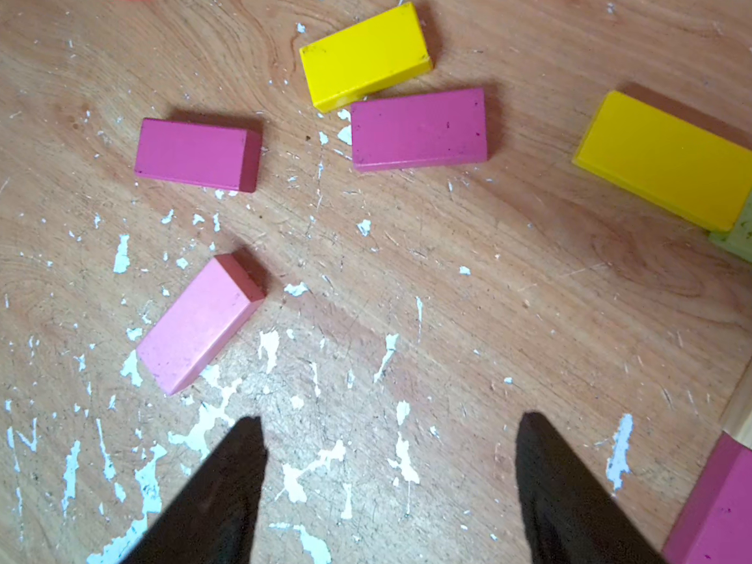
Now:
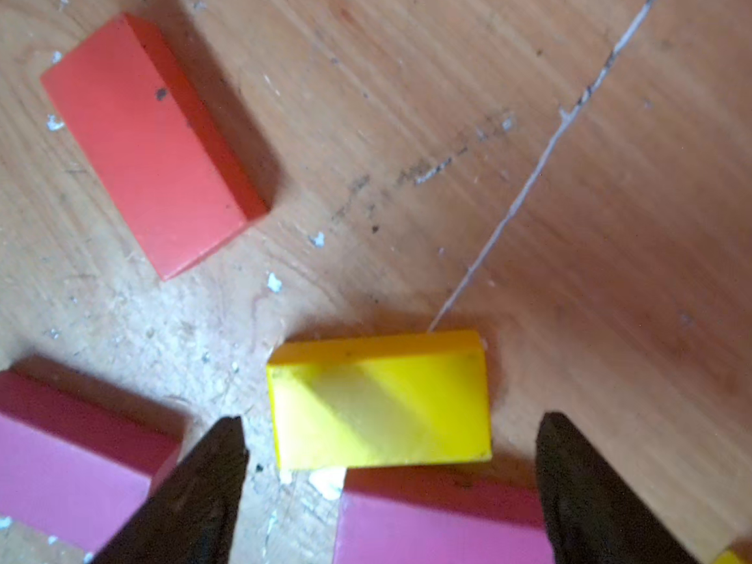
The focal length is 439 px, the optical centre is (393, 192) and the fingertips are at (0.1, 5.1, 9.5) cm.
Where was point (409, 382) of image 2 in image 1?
[373, 33]
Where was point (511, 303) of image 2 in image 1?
out of view
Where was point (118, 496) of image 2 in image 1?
[229, 144]
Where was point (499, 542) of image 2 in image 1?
[446, 103]
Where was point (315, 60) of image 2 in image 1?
out of view
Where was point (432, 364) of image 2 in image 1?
[382, 20]
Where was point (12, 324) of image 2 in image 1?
[164, 98]
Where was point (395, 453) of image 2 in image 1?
[375, 74]
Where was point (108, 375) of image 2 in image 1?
[217, 110]
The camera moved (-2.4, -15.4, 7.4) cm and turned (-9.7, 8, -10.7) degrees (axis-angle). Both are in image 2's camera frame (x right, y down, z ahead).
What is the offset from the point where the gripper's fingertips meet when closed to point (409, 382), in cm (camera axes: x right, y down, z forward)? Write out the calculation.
Same point in image 1: (373, 33)
Lens distortion: small, but non-square pixels can throw off triangulation
Depth ≈ 11.6 cm
Right of the camera ≈ 0.4 cm
Down from the camera ≈ 4.7 cm
From the fingertips = (right, down, depth) − fingertips = (0.4, 4.7, 11.6) − (0.1, 5.1, 9.5) = (0.3, -0.4, 2.1) cm
Between the fingers? no
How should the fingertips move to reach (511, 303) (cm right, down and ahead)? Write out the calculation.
Same point in image 1: out of view, so can't triangulate
Depth ≈ 12.7 cm
Right of the camera ≈ 3.4 cm
Down from the camera ≈ 3.0 cm
From the fingertips = (right, down, depth) − fingertips = (3.4, 3.0, 12.7) − (0.1, 5.1, 9.5) = (3.3, -2.1, 3.2) cm
Between the fingers? no
